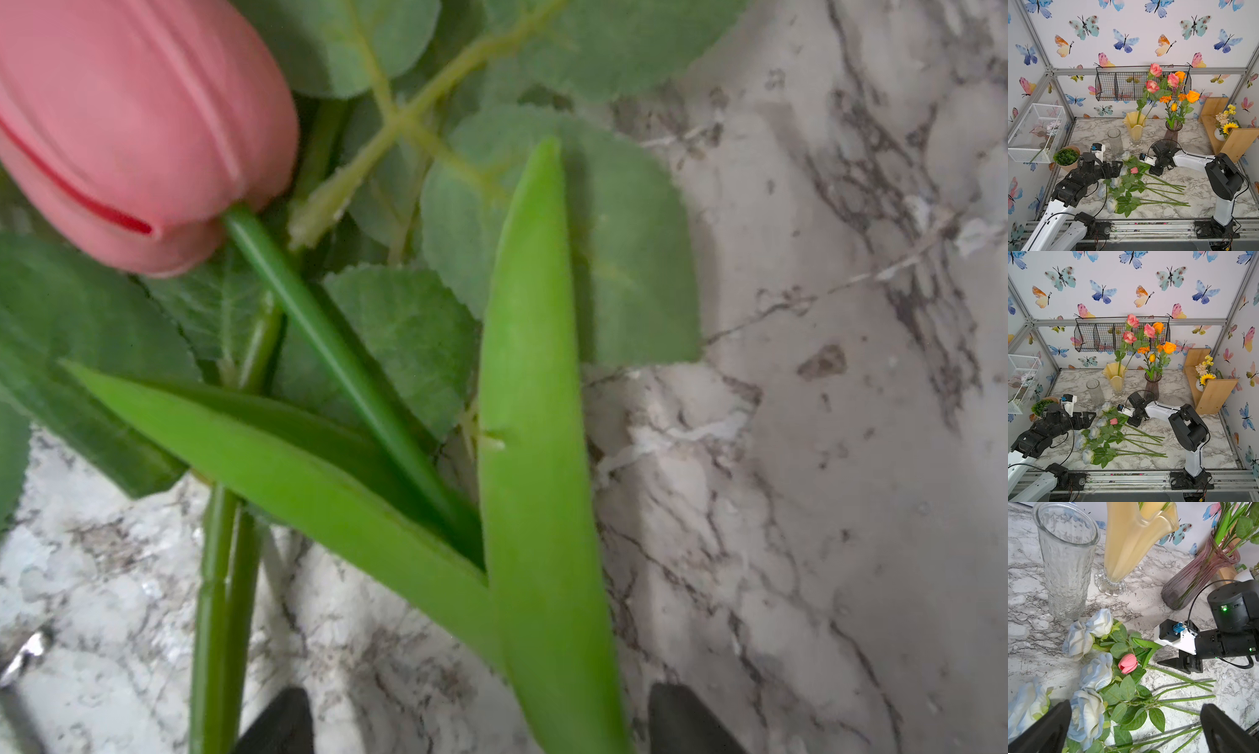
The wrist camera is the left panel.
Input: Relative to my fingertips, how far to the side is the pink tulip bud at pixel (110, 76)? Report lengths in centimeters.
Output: Left by 4.5cm.
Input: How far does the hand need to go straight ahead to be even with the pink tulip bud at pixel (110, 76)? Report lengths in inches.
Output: ~0.6in.
